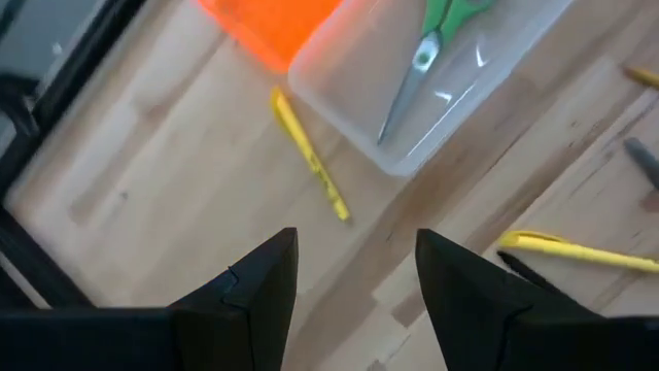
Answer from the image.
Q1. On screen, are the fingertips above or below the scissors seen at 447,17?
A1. Below.

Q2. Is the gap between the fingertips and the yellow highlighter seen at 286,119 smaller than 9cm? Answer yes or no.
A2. No.

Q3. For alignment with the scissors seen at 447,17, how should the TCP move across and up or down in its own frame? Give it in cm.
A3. Right by 8.6cm and up by 9.6cm.

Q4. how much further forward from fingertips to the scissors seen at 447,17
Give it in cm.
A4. ~21.2cm.

